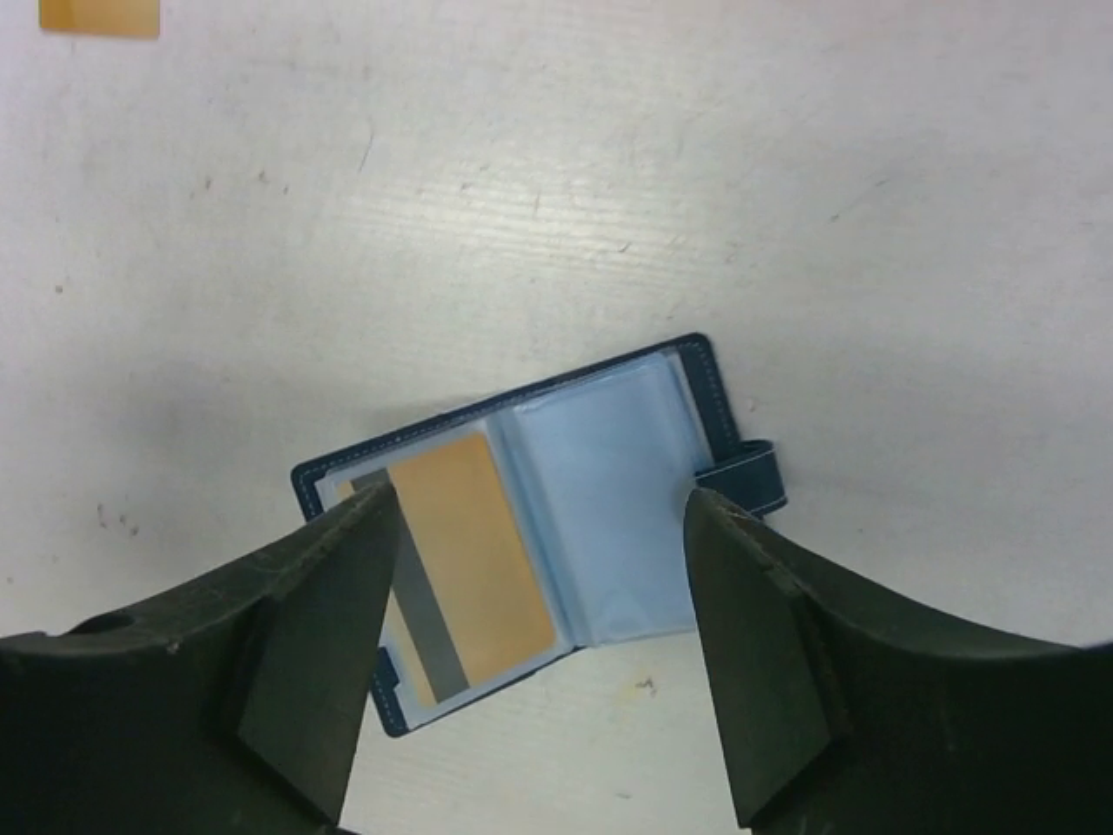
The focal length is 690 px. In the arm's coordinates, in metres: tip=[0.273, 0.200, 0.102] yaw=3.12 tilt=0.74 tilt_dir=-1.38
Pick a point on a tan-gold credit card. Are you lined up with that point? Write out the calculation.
Tan-gold credit card: pixel (470, 618)
Where the gripper would land, going straight down: (593, 429)
Gap right in the image ≈ -0.042 m
Gap up in the image ≈ -0.068 m
Image right, in the arm's axes = (cos(yaw), sin(yaw)) = (cos(3.12), sin(3.12)) = (-1.000, 0.022)
Image up, in the arm's axes = (-sin(yaw), cos(yaw)) = (-0.022, -1.000)
Move = gap right × image right + gap up × image up = -0.042 × (-1.000, 0.022) + (-0.068) × (-0.022, -1.000) = (0.043, 0.067) m
Goal = tip + move = (0.273, 0.200) + (0.043, 0.067) = (0.316, 0.267) m
Length of the move = √(0.043² + 0.067²) = 0.080 m
Lined up (within 0.02 m)? 0.080 ≥ 0.02, so no
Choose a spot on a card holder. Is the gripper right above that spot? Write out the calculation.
Card holder: pixel (543, 494)
Where the gripper would land, going straight down: (593, 429)
Gap right in the image ≈ -0.018 m
Gap up in the image ≈ -0.025 m
Image right, in the arm's axes = (cos(yaw), sin(yaw)) = (cos(3.12), sin(3.12)) = (-1.000, 0.022)
Image up, in the arm's axes = (-sin(yaw), cos(yaw)) = (-0.022, -1.000)
Move = gap right × image right + gap up × image up = -0.018 × (-1.000, 0.022) + (-0.025) × (-0.022, -1.000) = (0.019, 0.025) m
Goal = tip + move = (0.273, 0.200) + (0.019, 0.025) = (0.292, 0.225) m
Length of the move = √(0.019² + 0.025²) = 0.031 m
Lined up (within 0.02 m)? 0.031 ≥ 0.02, so no
